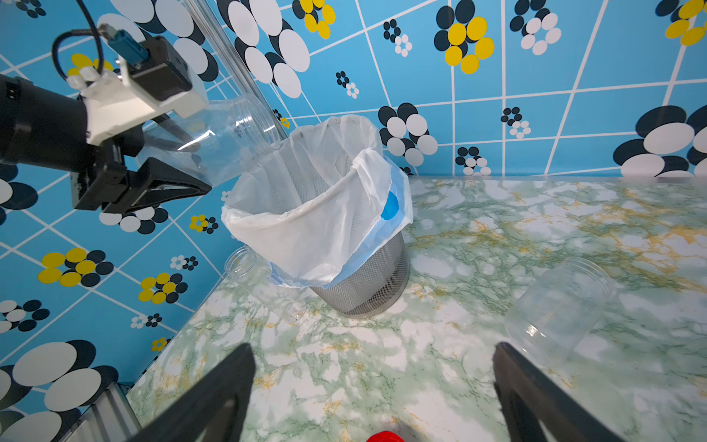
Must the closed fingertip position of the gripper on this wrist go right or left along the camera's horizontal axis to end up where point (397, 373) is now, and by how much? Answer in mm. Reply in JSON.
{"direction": "right", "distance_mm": 45}

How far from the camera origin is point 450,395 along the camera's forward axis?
33.5cm

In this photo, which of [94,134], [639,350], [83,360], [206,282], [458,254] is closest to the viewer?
[94,134]

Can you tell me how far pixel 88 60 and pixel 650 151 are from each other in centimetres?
108.2

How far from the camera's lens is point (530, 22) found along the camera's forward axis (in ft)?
1.311

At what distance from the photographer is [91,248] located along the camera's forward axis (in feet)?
1.717

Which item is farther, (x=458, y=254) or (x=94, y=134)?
(x=458, y=254)

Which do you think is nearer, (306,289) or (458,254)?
(458,254)

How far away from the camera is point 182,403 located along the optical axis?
0.064 meters

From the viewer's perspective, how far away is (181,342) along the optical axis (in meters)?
0.567

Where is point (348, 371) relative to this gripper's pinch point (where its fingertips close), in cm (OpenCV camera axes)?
(-3.1, 18.4, 30.3)

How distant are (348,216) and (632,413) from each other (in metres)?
0.374

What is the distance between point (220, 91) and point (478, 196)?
741 mm

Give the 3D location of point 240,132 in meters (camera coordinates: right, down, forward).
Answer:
(-0.136, -0.084, 0.263)

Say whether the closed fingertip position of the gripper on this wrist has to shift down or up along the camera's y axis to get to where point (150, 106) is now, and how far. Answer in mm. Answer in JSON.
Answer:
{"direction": "up", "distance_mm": 134}

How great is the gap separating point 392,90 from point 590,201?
17.80 inches

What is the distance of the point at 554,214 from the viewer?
1.530 feet

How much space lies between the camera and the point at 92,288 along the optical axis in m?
0.530

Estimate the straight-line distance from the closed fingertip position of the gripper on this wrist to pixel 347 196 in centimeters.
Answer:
20.4

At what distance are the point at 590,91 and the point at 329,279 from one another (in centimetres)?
52.4

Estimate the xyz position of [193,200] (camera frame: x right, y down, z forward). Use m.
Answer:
(-0.475, -0.039, 0.671)

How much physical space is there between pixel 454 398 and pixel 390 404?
0.089 m

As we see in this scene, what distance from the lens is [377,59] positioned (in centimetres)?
54.9

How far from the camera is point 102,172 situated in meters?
0.202

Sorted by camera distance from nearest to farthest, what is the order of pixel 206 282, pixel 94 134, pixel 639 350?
pixel 94 134 → pixel 639 350 → pixel 206 282

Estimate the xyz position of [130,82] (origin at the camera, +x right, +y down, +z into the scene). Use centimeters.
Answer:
(-17.7, -9.3, 18.4)

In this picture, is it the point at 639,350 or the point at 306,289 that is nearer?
the point at 639,350
